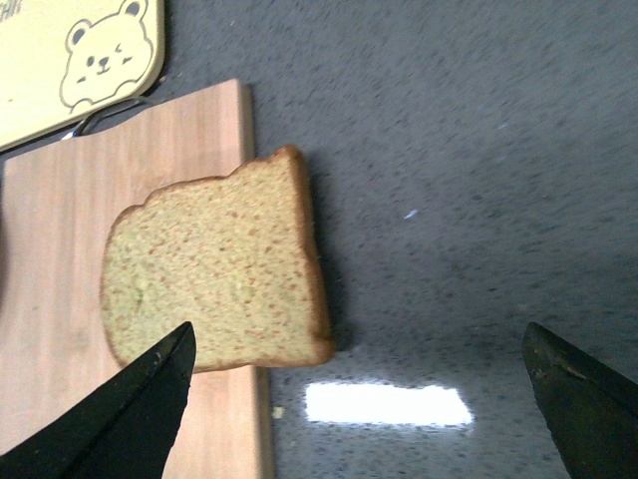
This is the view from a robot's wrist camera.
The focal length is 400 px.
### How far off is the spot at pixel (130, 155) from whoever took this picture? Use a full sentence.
Relative to the camera, the spot at pixel (130, 155) sits at a depth of 28.2 cm.

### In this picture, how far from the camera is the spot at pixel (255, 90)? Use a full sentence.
In camera coordinates, the spot at pixel (255, 90) has a depth of 26.7 cm.

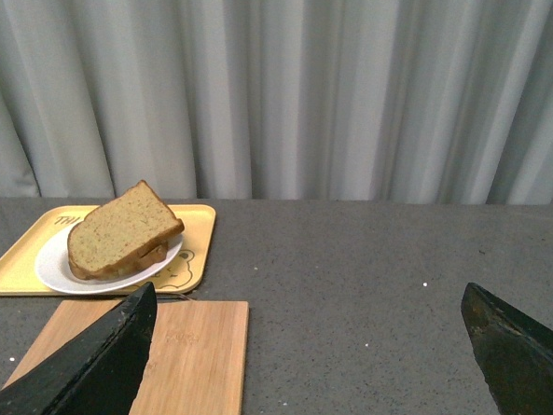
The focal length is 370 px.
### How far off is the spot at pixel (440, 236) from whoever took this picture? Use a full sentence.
Relative to the camera, the spot at pixel (440, 236) sits at a depth of 63.1 cm.

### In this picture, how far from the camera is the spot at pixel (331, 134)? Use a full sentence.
In camera coordinates, the spot at pixel (331, 134) has a depth of 71.6 cm.

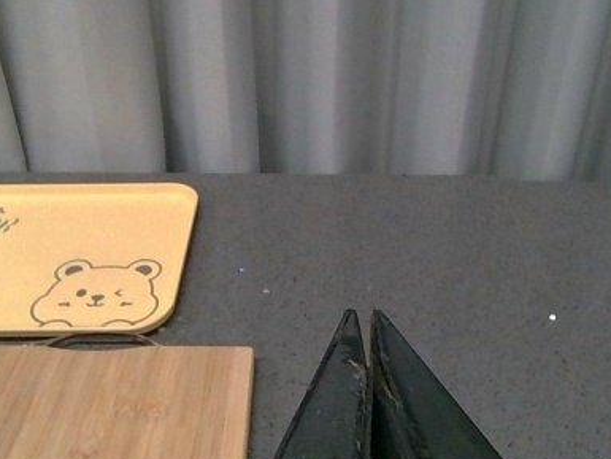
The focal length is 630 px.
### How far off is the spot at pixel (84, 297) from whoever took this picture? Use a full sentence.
Relative to the camera, the spot at pixel (84, 297) sits at a depth of 54.7 cm.

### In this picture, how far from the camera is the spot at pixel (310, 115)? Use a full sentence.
In camera coordinates, the spot at pixel (310, 115) has a depth of 72.4 cm.

